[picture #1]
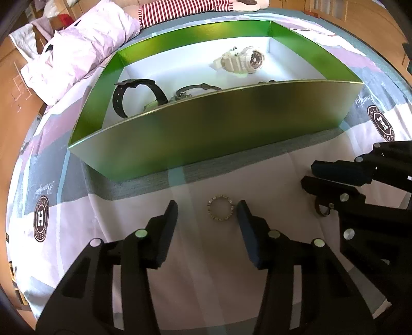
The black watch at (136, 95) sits 214 millimetres from the camera.
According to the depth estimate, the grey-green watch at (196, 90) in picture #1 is 197 millimetres from the camera.
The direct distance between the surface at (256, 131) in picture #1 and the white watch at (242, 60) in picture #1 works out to 128 millimetres.
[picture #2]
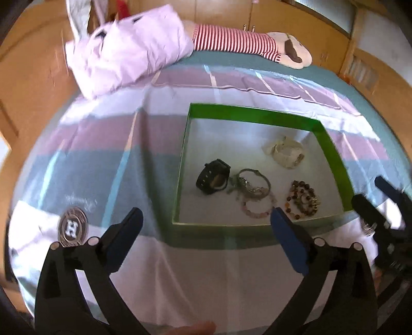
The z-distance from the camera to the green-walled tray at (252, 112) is 269 millimetres.
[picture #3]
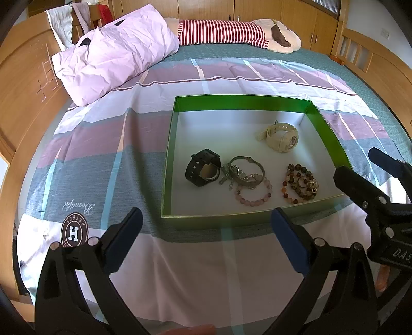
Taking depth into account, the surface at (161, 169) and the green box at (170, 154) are 66 millimetres apart.
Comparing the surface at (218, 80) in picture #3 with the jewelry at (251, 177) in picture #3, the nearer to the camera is the jewelry at (251, 177) in picture #3.
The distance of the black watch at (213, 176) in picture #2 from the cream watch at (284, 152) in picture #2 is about 160 millimetres.
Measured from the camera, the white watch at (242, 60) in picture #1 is 180 millimetres away.
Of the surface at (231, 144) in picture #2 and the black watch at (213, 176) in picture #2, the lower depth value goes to the black watch at (213, 176) in picture #2.
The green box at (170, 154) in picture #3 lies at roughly 202 millimetres from the camera.
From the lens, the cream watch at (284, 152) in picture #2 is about 267 millimetres away.
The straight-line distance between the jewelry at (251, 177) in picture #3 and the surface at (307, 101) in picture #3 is 204 millimetres.
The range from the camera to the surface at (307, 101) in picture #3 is 258 millimetres.
